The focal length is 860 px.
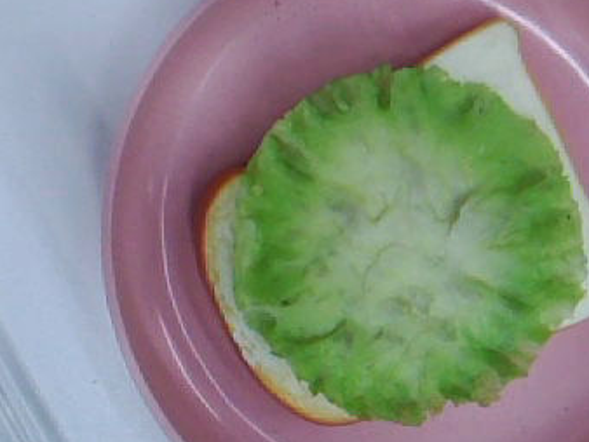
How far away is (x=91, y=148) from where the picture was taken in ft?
0.989

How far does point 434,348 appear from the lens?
0.288m

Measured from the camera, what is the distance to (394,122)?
0.279 meters

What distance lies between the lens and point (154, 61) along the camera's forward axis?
269mm

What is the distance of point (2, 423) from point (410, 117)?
0.175 meters

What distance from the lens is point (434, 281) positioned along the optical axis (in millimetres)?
287

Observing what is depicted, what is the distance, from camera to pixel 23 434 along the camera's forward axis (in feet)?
0.997

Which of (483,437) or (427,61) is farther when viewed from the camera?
(483,437)

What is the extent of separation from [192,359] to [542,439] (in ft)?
0.418

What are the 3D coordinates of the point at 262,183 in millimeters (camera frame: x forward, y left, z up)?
(276, 10, 12)

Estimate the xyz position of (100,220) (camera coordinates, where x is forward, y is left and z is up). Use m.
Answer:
(0.303, 0.068, 0.000)

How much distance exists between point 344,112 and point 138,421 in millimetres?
131

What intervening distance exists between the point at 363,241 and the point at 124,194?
80 millimetres

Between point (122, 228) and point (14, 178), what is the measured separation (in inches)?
1.85

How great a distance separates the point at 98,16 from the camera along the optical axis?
0.299 m

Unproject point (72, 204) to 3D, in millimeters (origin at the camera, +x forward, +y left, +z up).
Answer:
(302, 78, 6)

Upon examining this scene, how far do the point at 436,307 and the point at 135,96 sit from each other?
12.0cm

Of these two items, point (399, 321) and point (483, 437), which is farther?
point (483, 437)

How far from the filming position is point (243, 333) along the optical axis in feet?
0.937

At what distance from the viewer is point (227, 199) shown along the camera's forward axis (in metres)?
0.282

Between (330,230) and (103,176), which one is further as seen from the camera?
(103,176)
